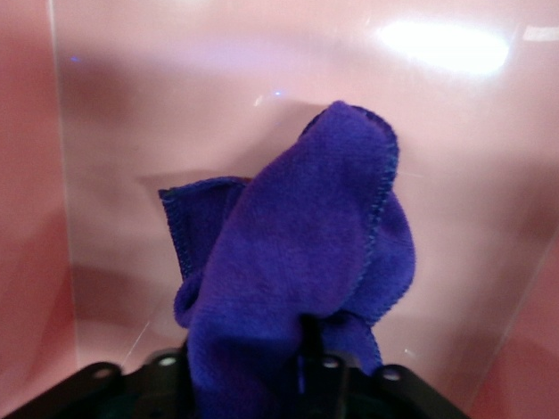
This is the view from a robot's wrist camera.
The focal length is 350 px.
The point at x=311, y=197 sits 11 centimeters from the camera.
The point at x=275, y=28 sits 13 centimeters from the camera.
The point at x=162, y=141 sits 14 centimeters from the camera.
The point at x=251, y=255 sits 11 centimeters from the camera.
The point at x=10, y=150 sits 12 centimeters from the camera.
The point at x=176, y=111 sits 14 centimeters from the camera.
